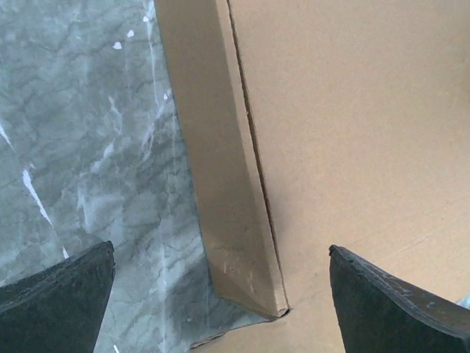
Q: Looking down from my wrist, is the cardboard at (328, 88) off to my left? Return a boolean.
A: False
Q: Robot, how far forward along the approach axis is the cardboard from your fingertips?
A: Roughly 9.5 cm.
